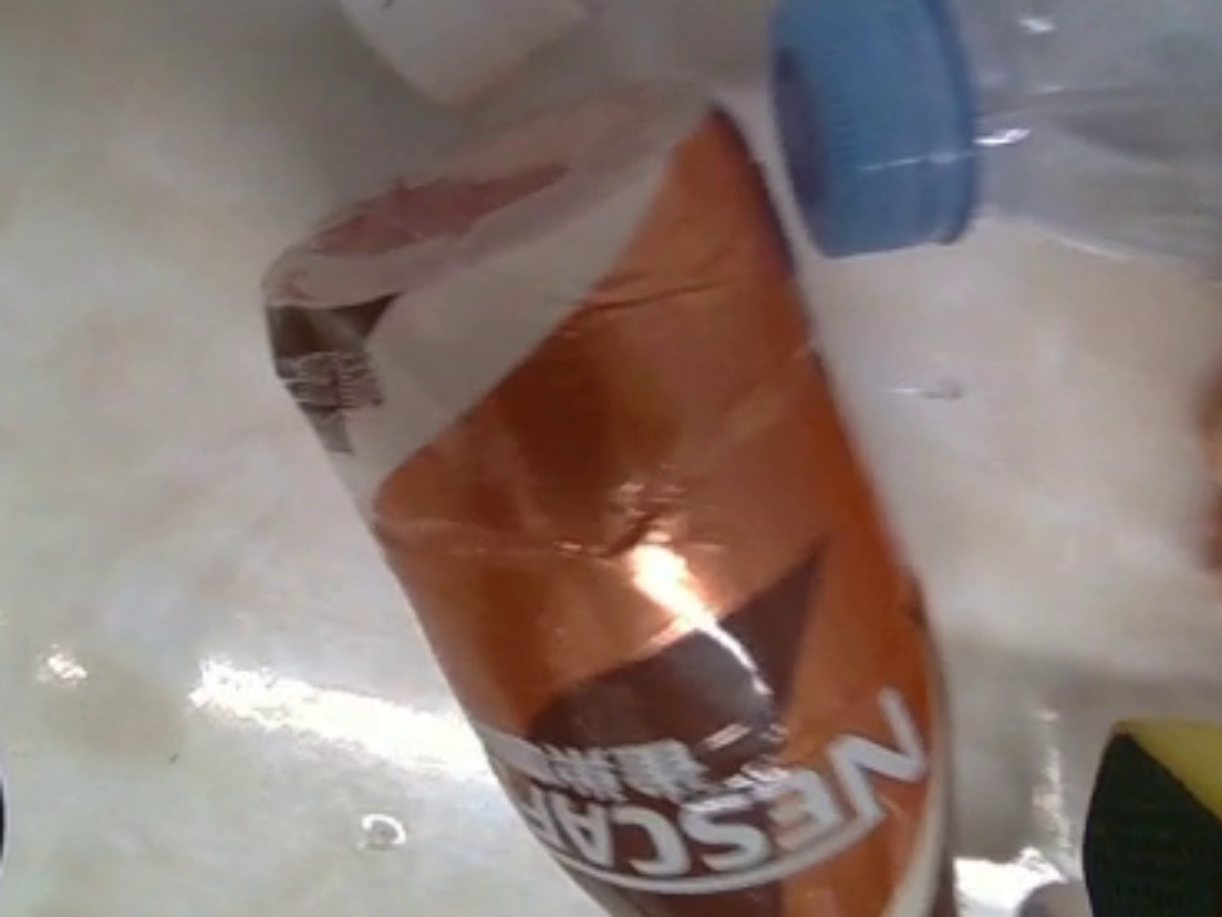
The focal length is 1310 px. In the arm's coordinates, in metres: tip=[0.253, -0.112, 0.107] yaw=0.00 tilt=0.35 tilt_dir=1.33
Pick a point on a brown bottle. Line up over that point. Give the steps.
Brown bottle: at (639, 652)
Spot straight below the gripper: (512, 610)
Offset right in the picture ≈ 0.013 m
Offset up in the picture ≈ -0.004 m
Picture right, in the arm's axes = (cos(yaw), sin(yaw)) = (cos(0.00), sin(0.00)) = (1.000, 0.000)
Picture up, in the arm's axes = (-sin(yaw), cos(yaw)) = (0.000, 1.000)
Move = offset right × picture right + offset up × picture up = 0.013 × (1.000, 0.000) + (-0.004) × (0.000, 1.000) = (0.013, -0.004) m
Goal = tip + move = (0.253, -0.112) + (0.013, -0.004) = (0.266, -0.116) m
Length of the move = √(0.013² + (-0.004)²) = 0.014 m
Lined up to begin with (within 0.02 m)? 0.014 < 0.02, so yes
